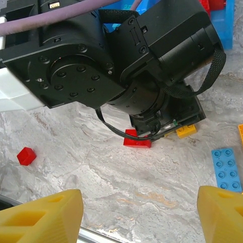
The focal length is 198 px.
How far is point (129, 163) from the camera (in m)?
0.378
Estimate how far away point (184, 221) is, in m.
0.308
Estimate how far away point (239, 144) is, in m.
0.315
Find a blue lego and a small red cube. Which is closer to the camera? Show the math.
Blue lego: pixel (226, 169), depth ≈ 29.3 cm
Small red cube: pixel (26, 155), depth ≈ 46.3 cm
Depths: 29.3 < 46.3
Closer: blue lego
